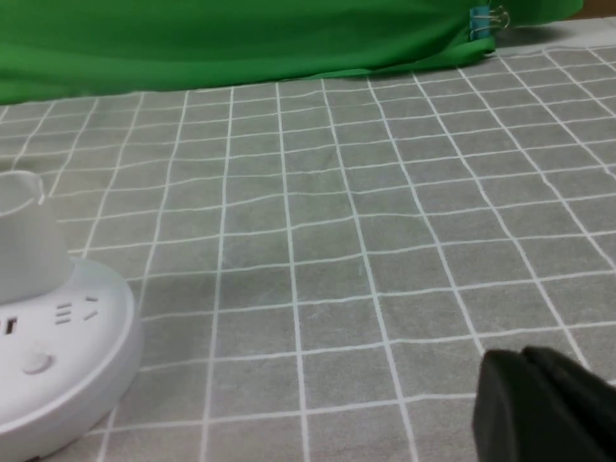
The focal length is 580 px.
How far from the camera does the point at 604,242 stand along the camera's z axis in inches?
14.92

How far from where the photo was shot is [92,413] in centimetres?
28.7

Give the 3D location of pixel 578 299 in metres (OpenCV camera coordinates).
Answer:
(0.157, 0.040, 0.339)

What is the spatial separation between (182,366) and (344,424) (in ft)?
0.317

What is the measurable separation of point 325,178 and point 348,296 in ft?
0.463

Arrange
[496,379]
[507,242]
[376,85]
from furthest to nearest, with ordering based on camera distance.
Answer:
[376,85] > [507,242] > [496,379]

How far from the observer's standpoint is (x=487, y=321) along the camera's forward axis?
33.1cm

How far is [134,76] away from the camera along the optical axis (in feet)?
2.083

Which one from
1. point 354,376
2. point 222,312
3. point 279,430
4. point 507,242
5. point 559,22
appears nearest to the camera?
point 279,430

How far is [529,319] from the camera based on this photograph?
0.329 m

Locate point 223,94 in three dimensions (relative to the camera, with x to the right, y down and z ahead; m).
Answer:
(-0.090, -0.146, 0.624)

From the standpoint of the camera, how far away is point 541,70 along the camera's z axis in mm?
609

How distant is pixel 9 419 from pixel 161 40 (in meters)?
0.458

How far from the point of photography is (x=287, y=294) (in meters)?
0.360

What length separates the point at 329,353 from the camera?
0.319 m

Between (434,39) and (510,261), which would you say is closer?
(510,261)

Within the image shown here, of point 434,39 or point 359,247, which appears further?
point 434,39

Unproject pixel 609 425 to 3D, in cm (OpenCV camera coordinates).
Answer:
(4.4, 2.8, 8.4)

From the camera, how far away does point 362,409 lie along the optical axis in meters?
0.288

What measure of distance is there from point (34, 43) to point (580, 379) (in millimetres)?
659

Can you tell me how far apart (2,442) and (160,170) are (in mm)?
278

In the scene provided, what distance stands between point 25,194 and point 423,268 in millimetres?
239

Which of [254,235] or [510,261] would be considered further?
[254,235]
